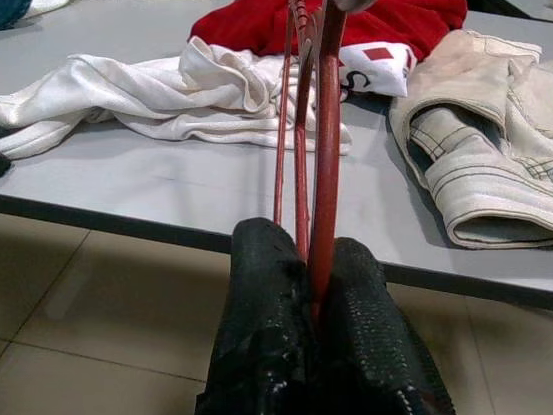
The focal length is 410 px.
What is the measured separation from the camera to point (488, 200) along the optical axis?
0.715ft

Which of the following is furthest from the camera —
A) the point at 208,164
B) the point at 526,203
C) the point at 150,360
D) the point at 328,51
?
the point at 150,360

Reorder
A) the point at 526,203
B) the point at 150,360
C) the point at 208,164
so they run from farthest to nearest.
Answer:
the point at 150,360 > the point at 208,164 > the point at 526,203

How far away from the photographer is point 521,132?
0.30 meters

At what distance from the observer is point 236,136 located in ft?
1.02

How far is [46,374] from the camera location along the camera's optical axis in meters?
0.84

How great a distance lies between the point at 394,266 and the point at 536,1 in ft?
3.09

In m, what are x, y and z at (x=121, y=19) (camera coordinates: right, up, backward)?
(-0.192, 0.231, -0.500)

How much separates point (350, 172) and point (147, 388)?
74.7cm

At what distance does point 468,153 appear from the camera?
0.800 ft

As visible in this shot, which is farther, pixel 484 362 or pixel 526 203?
pixel 484 362

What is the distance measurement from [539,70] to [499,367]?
0.81 m

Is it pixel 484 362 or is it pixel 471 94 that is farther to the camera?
pixel 484 362

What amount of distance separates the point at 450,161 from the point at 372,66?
134 millimetres

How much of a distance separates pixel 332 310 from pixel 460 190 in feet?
0.62

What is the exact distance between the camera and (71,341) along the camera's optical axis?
0.89 m

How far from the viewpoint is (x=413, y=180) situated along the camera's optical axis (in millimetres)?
295

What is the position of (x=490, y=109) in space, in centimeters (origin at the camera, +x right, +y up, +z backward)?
(15.2, 7.0, -29.1)

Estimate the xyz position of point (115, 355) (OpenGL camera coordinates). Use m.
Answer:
(-0.354, -0.324, -0.875)

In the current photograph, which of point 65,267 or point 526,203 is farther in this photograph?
point 65,267

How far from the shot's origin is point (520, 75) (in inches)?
14.57

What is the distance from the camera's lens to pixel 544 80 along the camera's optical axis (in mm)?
391

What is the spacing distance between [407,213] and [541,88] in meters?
0.23
